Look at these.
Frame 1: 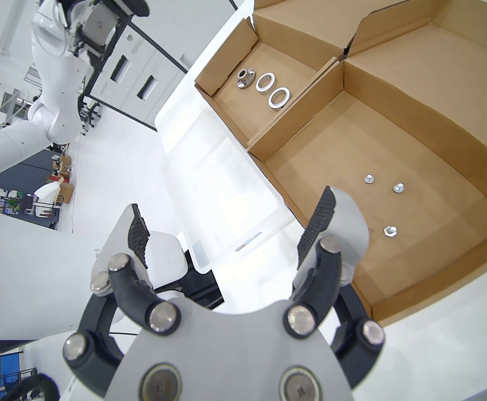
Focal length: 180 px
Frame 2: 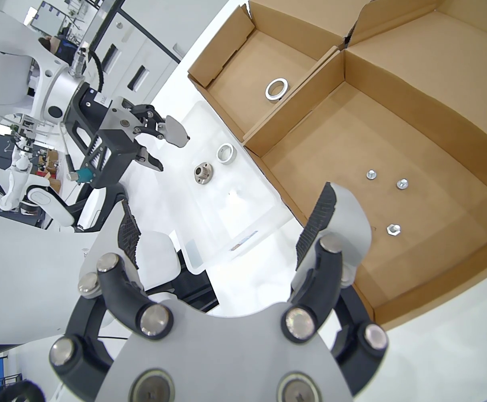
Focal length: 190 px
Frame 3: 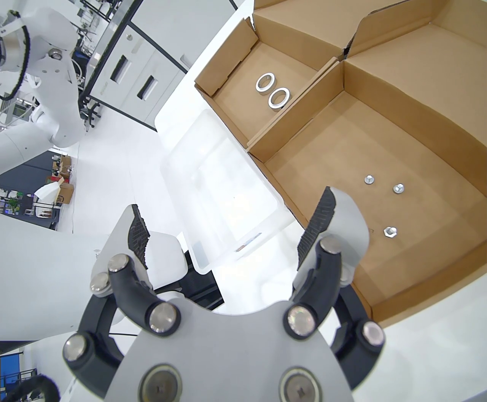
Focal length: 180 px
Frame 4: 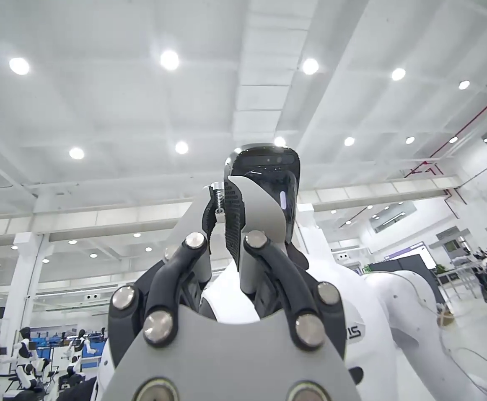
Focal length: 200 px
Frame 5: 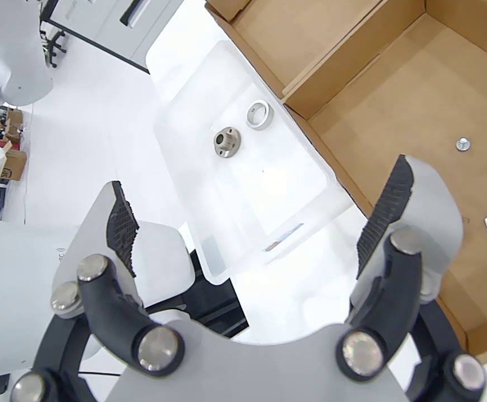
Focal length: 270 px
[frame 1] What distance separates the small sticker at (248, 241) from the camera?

32.5 cm.

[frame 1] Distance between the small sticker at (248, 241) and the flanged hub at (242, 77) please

42.0 cm.

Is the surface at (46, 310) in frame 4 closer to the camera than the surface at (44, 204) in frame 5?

No.

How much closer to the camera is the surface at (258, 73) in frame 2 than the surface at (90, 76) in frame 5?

261.9 cm.

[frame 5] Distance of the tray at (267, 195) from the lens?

41.6 cm.

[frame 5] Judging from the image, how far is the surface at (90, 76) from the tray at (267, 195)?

350.3 cm.

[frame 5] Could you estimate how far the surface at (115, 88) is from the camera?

258.0 cm.

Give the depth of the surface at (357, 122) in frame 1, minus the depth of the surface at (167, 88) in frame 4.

-269.7 cm.

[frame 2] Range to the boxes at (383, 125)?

29.2 cm.

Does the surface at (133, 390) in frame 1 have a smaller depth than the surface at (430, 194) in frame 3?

Yes.

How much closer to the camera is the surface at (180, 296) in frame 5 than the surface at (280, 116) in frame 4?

335.6 cm.

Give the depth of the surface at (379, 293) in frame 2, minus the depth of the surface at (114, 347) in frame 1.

19.9 cm.

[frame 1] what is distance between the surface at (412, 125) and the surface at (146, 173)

234.4 cm.

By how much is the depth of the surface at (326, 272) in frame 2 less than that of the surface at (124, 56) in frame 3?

68.3 cm.

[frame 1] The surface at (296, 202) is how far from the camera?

33.7 cm.

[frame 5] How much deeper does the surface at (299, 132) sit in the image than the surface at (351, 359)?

22.6 cm.

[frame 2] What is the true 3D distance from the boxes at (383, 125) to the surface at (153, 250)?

55.0 cm.

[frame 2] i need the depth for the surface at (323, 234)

8.2 cm.

